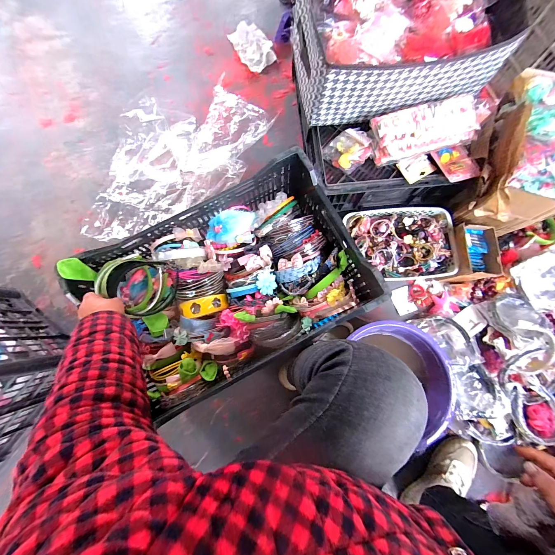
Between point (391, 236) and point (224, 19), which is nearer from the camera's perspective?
point (391, 236)

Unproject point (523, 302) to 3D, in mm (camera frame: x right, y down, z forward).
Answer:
(691, 69, 729)

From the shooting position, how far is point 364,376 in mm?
289

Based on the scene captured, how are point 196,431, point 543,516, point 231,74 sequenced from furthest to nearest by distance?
1. point 231,74
2. point 196,431
3. point 543,516

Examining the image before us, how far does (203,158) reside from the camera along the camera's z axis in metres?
0.81

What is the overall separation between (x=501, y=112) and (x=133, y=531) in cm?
99.4

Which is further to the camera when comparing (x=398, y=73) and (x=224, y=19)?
(x=224, y=19)

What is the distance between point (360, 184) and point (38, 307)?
39.11 inches

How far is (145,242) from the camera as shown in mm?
628

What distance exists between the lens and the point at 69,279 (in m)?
0.55

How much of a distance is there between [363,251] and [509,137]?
15.16 inches

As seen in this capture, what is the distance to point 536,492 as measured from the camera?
306 millimetres

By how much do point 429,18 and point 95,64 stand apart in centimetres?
109.8

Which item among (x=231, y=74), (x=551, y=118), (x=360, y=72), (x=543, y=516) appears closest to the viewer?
(x=543, y=516)

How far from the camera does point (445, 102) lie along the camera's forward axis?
23.10 inches

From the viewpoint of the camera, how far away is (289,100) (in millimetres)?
906

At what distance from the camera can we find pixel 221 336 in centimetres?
63.4

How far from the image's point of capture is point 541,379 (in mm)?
692

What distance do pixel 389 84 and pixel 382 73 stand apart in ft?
0.13

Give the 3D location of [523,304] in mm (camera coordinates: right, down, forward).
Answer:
(694, 77, 731)

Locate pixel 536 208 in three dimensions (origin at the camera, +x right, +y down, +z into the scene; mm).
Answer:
(576, -154, 577)

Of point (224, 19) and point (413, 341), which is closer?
point (413, 341)

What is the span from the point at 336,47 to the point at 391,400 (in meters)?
0.63
